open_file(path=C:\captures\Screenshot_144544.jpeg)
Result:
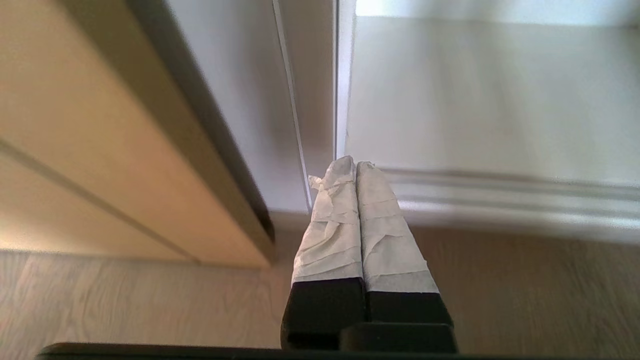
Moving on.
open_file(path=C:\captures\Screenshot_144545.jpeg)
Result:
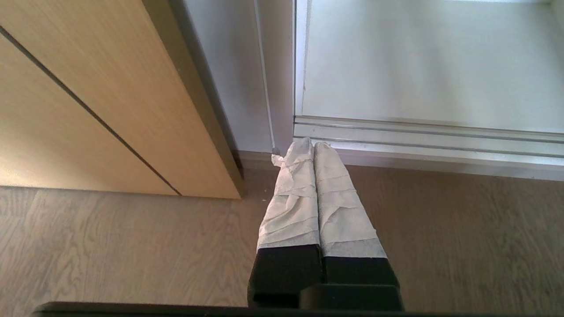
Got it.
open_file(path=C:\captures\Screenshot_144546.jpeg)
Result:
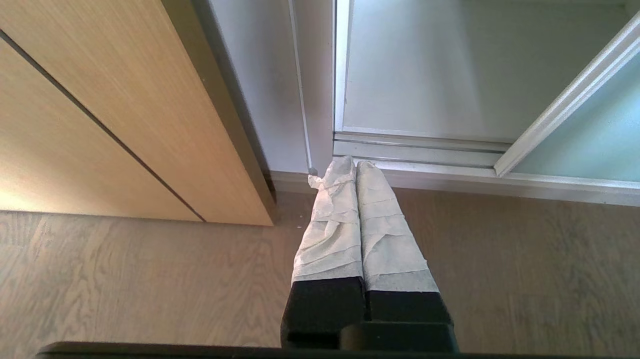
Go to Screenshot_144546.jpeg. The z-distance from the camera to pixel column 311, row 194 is 29.4 inches.
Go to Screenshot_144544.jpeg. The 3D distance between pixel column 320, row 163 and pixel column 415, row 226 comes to 13.1 inches.
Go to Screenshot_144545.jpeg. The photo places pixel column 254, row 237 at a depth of 26.3 inches.
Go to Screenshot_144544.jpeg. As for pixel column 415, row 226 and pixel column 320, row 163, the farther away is pixel column 415, row 226.
